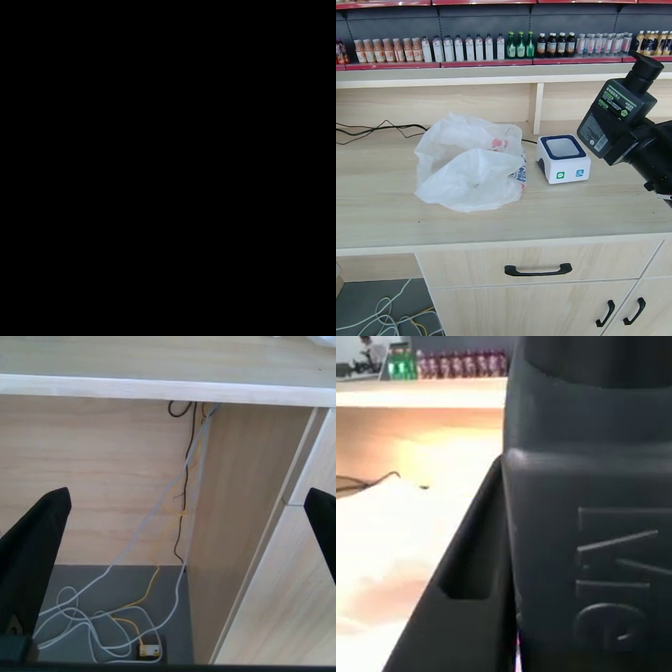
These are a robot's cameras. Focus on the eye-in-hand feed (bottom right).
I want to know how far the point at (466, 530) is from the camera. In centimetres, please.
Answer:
approximately 9.6 cm
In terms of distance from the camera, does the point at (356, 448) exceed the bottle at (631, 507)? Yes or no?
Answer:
yes
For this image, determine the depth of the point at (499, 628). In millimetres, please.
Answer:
approximately 77 mm
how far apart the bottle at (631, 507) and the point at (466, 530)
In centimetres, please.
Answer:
approximately 4.4 cm
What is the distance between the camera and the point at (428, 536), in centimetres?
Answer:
approximately 44.5 cm
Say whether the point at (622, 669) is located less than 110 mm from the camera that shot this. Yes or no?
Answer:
yes
